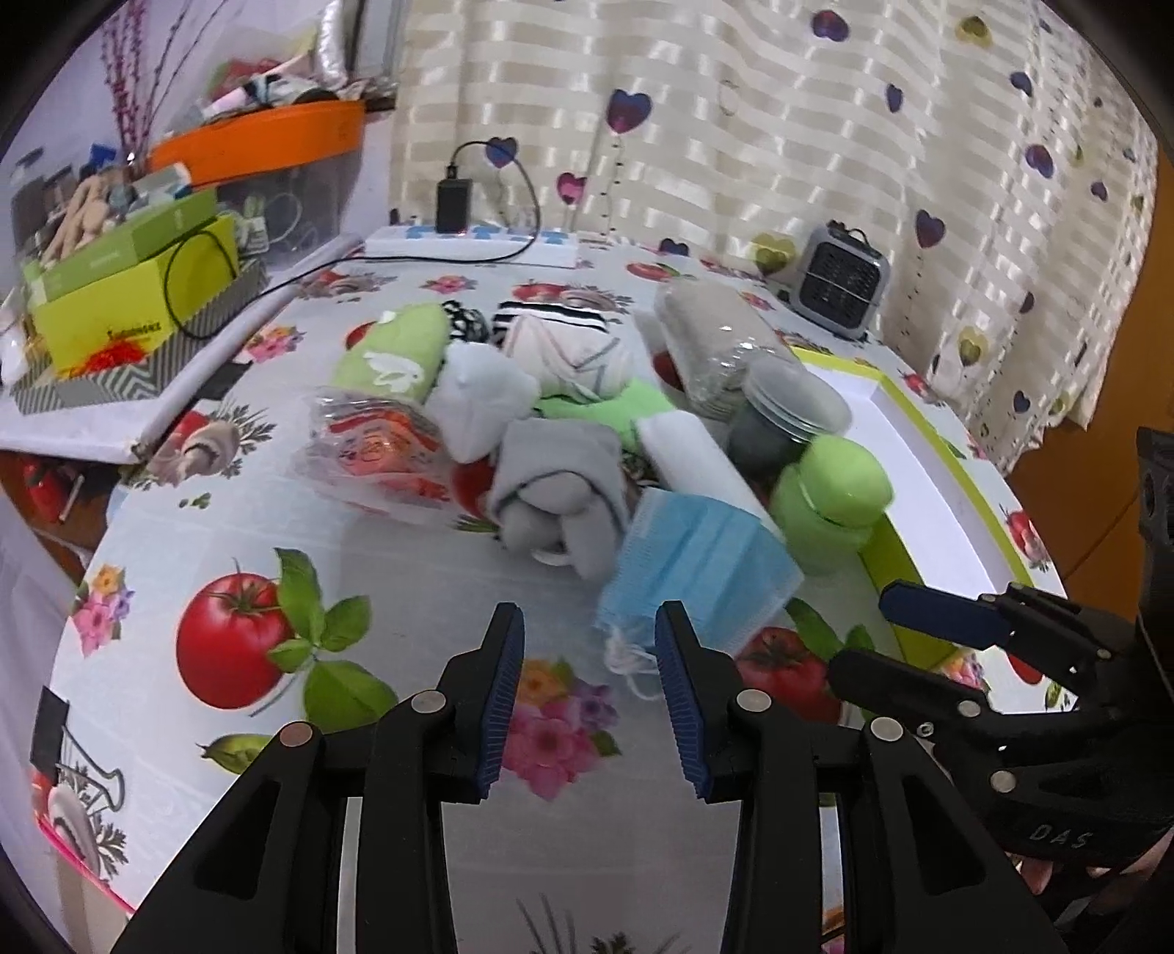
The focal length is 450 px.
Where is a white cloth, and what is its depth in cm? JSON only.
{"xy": [483, 389], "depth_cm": 21.3}
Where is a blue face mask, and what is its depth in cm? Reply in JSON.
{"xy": [706, 555], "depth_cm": 17.2}
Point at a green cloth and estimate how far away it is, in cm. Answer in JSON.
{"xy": [397, 359], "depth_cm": 24.4}
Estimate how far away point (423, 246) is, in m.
0.44
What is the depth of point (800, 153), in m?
0.45
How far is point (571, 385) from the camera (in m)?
0.26
